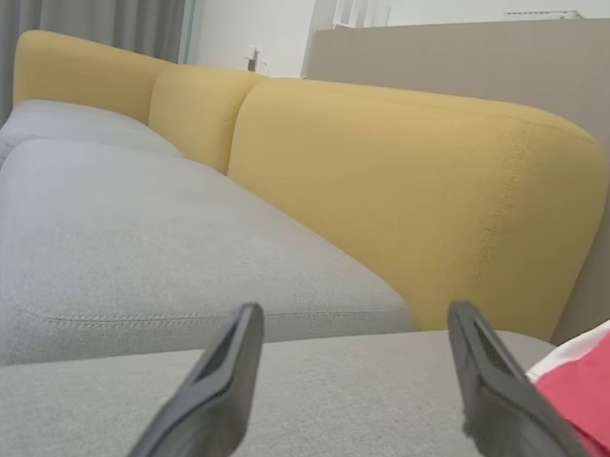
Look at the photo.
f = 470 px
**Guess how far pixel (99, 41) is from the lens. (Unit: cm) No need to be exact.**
323

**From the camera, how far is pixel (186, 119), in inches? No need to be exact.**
79

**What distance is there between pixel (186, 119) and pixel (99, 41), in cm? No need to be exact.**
167

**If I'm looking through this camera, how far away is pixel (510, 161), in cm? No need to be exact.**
69

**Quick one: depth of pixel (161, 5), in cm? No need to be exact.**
335

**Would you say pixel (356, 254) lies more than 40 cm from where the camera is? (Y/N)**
Y.

